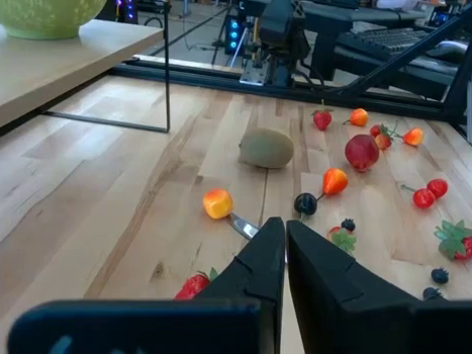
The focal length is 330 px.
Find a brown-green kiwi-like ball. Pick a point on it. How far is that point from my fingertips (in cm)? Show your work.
Where the fingertips would meet: at (286, 232), depth: about 11.0 cm
Brown-green kiwi-like ball: at (265, 146), depth: about 42.3 cm
Forward = object depth - fingertip depth = 42.3 - 11.0 = 31.3 cm
Right of the fingertips: about 0.2 cm
Down from the fingertips: about -5.7 cm
Total distance = sqrt(forward^2 + right^2 + down^2) = sqrt(31.3^2 + 0.2^2 + (-5.7)^2) = 31.8 cm
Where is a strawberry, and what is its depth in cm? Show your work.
Position in the image: (458, 246)
Edges: (456, 225), (456, 258)
Apparent size = 258 - 225 = 33 px
Actual size: about 3.3 cm
Depth = focal length * actual size / apparent size = 330 * 3.3 / 33 = 33.0 cm
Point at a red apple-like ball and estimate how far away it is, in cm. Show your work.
Position in the image: (361, 148)
Edges: (351, 138), (373, 164)
Apparent size = sqrt((373 - 351)^2 + (164 - 138)^2) = 34 px
Actual size: about 4.6 cm
Depth = focal length * actual size / apparent size = 330 * 4.6 / 34 = 44.6 cm
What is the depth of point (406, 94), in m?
0.780
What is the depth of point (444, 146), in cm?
58.2
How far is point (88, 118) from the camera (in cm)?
50.6
